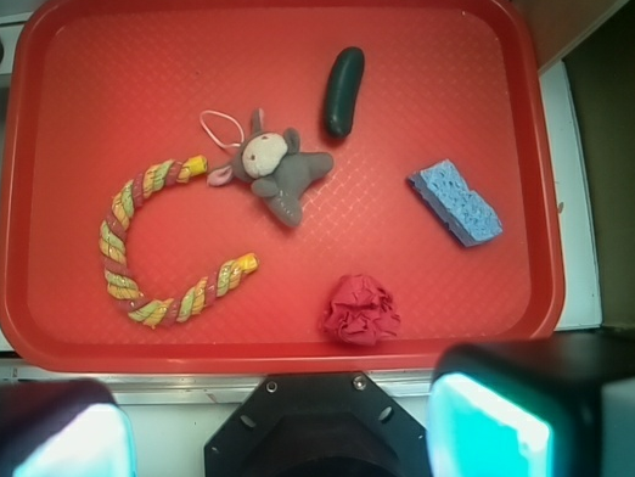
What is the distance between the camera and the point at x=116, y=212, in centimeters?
28.7 centimeters
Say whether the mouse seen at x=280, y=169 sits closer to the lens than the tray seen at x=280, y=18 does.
Yes
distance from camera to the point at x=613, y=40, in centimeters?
29.8 centimeters
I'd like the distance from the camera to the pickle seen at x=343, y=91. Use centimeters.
29.9 centimeters
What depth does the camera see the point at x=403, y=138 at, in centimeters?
32.0 centimeters
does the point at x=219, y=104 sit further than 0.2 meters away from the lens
Yes
